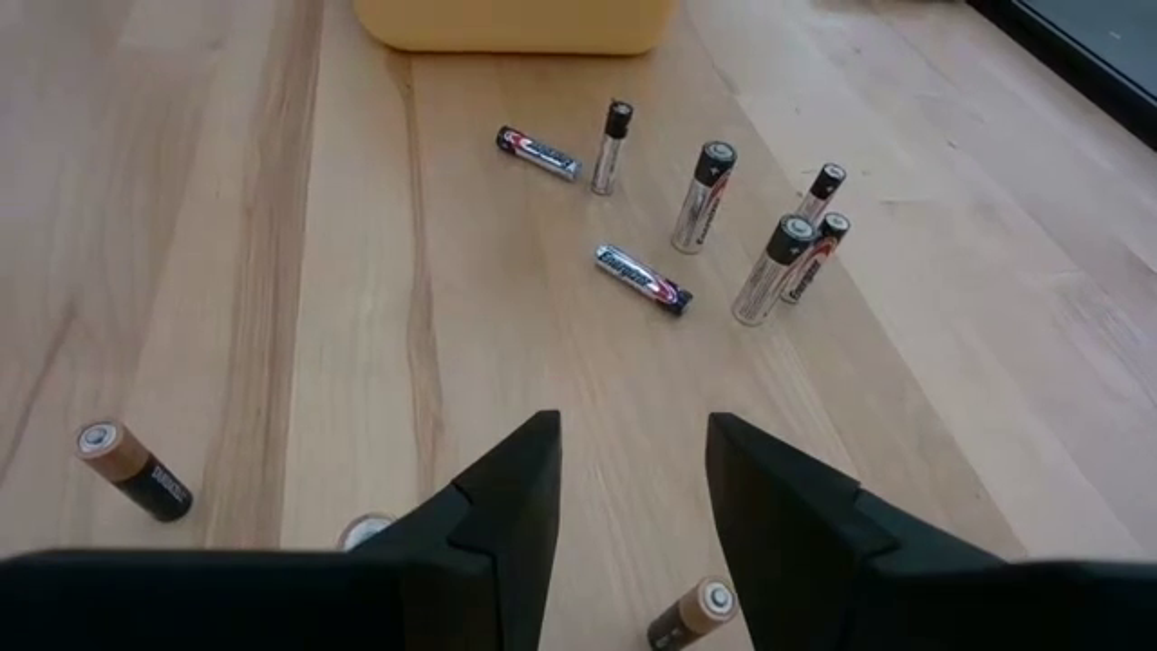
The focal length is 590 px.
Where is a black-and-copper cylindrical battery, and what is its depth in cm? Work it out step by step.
Position in the image: (111, 449)
Opposite edges: (119, 488), (149, 452)
Apparent size = √((149 - 119)² + (488 - 452)²) = 47 px
Real size ≈ 1.1 cm
Distance = focal length · real size / apparent size = 590 · 1.1 / 47 = 13.8 cm
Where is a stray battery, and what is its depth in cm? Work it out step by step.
Position in the image: (519, 145)
Opposite edges: (497, 133), (578, 174)
Apparent size = √((578 - 497)² + (174 - 133)²) = 91 px
Real size ≈ 4.4 cm
Distance = focal length · real size / apparent size = 590 · 4.4 / 91 = 28.5 cm
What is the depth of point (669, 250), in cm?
25.8
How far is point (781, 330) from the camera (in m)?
0.239
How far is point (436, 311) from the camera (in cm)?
21.8
